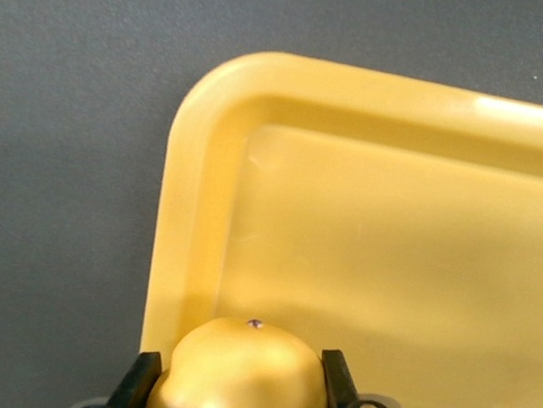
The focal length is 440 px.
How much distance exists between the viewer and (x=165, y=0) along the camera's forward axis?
17.7 centimetres

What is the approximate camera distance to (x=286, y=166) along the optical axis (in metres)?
0.18

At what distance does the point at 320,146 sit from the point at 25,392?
0.18 m

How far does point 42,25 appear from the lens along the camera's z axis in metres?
0.18

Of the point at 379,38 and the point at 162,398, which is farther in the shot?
the point at 379,38

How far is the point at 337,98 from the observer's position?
0.16 metres

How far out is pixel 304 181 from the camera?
18.2 centimetres

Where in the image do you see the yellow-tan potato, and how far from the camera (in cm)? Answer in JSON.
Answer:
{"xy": [235, 401], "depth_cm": 12.0}

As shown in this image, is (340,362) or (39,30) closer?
(340,362)

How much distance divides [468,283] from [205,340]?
114mm

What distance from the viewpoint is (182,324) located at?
0.17m

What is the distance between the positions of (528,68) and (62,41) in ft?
0.62

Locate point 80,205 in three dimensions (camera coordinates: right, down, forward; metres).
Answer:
(-0.085, 0.001, 0.192)

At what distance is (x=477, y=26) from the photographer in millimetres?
175

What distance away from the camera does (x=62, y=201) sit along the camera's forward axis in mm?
192

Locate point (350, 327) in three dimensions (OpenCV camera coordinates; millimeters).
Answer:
(35, 54, 188)

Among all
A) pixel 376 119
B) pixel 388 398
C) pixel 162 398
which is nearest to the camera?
pixel 162 398

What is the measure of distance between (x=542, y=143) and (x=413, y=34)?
64 millimetres
